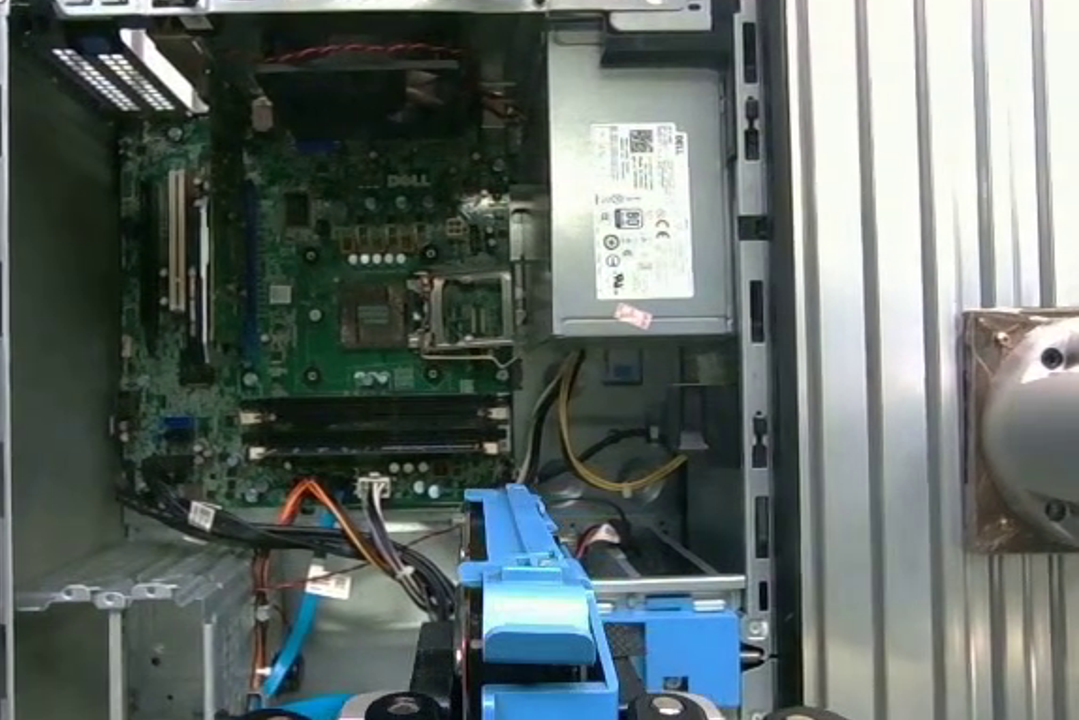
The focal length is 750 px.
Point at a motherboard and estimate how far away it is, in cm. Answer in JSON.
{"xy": [320, 292], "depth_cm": 46.3}
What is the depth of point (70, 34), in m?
0.332
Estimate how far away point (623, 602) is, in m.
0.320
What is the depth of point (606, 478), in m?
0.472
